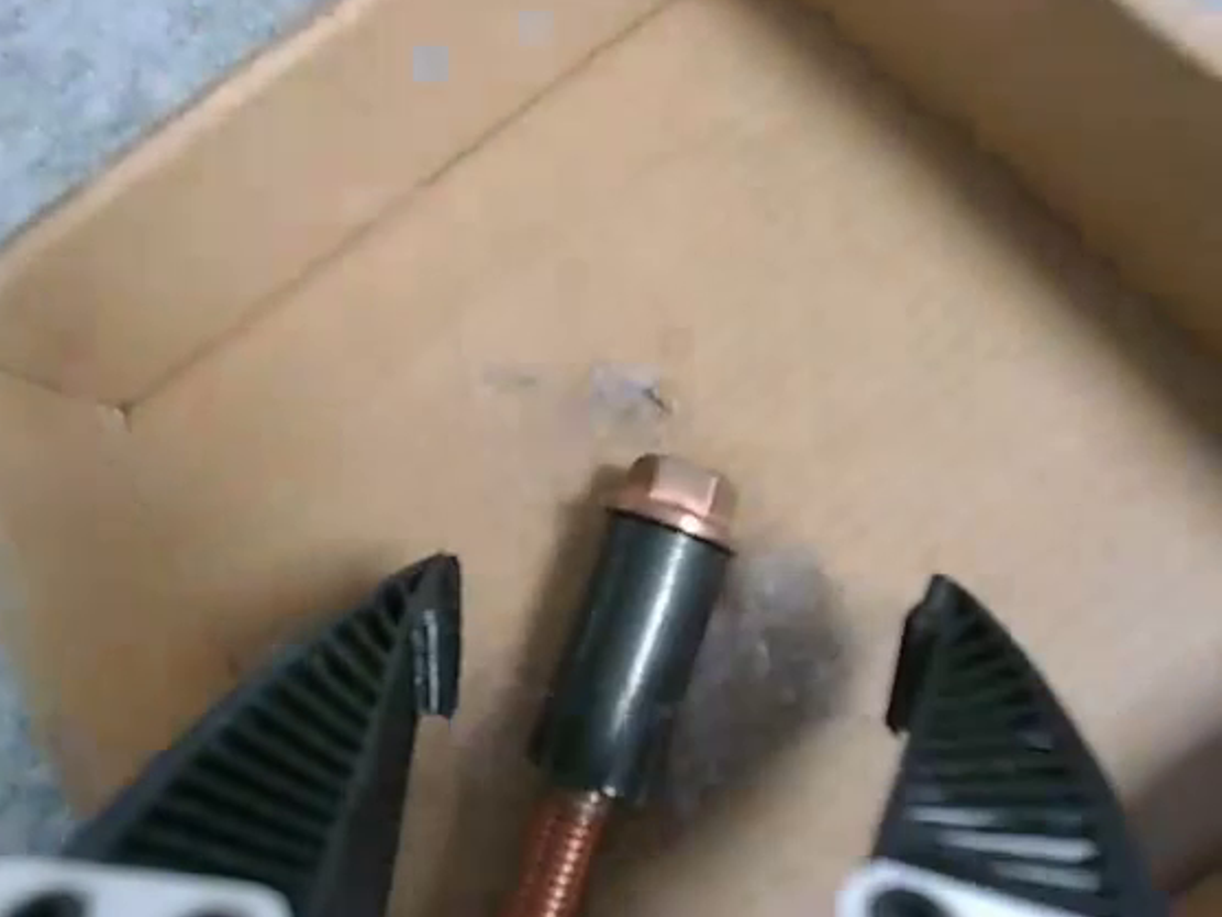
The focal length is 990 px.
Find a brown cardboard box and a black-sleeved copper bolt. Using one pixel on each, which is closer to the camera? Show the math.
Brown cardboard box: at (785, 139), depth ~ 16.3 cm
Black-sleeved copper bolt: at (598, 744), depth ~ 12.6 cm
Compare the depths: 12.6 < 16.3
Answer: black-sleeved copper bolt
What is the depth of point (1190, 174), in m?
0.121
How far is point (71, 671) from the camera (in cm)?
12.4
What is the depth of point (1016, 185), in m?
0.150
